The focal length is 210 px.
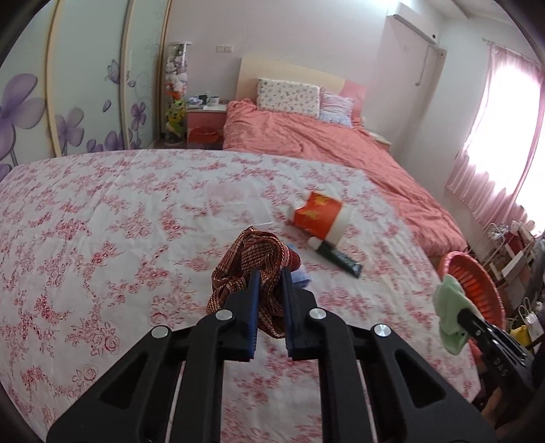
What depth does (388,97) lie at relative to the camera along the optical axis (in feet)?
7.163

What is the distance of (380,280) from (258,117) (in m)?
1.704

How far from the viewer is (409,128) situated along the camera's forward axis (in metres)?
2.505

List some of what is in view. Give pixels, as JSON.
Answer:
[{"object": "scrunchie", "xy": [252, 262]}]

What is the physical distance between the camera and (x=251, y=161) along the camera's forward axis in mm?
429

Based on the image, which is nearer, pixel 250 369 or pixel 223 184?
pixel 250 369

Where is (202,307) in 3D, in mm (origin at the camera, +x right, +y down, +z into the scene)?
(-68, 83, 185)

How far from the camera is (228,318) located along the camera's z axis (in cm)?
7.2

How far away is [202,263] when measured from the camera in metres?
0.224

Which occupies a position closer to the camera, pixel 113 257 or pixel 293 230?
pixel 113 257

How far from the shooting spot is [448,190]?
6.572 feet

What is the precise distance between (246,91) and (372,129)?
1.782m

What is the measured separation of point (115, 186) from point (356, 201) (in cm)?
45.1

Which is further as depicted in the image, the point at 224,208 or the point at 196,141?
the point at 196,141

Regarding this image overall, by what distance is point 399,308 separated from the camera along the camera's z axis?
0.720 ft

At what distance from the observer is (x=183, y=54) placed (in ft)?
4.812

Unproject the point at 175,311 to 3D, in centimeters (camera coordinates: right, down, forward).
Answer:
(-9.3, 8.6, 17.5)

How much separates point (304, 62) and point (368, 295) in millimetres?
2493
